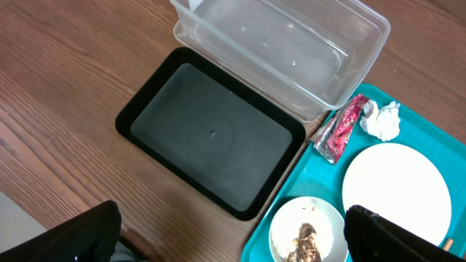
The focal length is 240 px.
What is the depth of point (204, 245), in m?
0.376
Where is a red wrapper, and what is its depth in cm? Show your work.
Location: (330, 138)
Endpoints: (320, 154), (368, 101)
Span in the image = sqrt((368 - 320)**2 + (154 - 101)**2) = 72 px
True span ~ 12.6 cm
Distance from the camera = focal length * true span / span in the image = 240 * 12.6 / 72 = 42.0 cm
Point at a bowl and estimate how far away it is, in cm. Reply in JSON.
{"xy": [306, 209], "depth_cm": 38.4}
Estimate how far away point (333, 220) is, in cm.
37.2
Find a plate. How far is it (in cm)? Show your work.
Location: (394, 183)
Endpoints: (348, 167), (451, 207)
Span in the image = sqrt((451 - 348)**2 + (207 - 167)**2) = 110 px
True span ~ 17.9 cm
Distance from the camera = focal length * true span / span in the image = 240 * 17.9 / 110 = 39.1 cm
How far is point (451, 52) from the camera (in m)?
0.484
